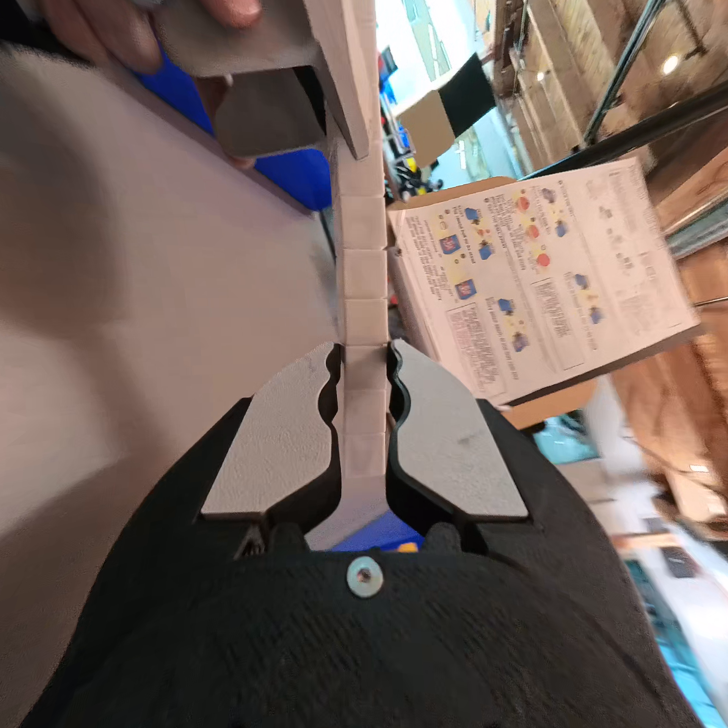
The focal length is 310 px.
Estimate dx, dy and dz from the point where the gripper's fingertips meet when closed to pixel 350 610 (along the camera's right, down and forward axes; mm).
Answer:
(-2, 45, -98)

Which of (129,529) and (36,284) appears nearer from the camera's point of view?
(129,529)

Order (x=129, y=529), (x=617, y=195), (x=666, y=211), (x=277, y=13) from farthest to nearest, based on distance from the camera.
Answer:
(x=666, y=211)
(x=617, y=195)
(x=277, y=13)
(x=129, y=529)

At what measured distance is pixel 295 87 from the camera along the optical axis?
0.14 metres

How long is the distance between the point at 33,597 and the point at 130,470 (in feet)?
0.16

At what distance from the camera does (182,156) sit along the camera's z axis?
0.24 metres

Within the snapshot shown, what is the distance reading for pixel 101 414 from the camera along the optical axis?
0.14 m

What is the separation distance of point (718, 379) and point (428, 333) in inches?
231.15

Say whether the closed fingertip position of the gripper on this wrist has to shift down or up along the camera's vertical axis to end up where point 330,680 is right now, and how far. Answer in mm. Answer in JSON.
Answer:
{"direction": "down", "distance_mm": 49}

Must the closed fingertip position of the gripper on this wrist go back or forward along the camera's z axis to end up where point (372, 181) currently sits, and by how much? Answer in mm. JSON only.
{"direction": "back", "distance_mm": 20}

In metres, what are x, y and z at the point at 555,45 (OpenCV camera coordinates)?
(2.894, -4.806, 4.611)

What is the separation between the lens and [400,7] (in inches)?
183.23

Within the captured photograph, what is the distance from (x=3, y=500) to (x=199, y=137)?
297mm

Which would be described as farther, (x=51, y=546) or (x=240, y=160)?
(x=240, y=160)

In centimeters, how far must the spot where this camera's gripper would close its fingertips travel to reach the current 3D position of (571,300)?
41.5

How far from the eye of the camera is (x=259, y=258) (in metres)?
0.29

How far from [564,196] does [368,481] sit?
1.589 ft

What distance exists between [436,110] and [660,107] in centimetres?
357.0

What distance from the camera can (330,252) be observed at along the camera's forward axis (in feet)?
1.58

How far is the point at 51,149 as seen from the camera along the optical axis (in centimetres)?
15.4

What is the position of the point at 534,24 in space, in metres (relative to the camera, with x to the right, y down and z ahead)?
(2.590, -5.154, 4.641)

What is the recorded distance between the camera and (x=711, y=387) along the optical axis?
419.2cm

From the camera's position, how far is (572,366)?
1.373ft

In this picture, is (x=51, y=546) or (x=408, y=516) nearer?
(x=408, y=516)

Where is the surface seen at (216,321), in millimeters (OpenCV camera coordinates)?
(-105, -30, 218)

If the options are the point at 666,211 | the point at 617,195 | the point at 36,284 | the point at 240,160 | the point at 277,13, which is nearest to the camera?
the point at 277,13

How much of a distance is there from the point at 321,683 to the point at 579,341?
1.627ft
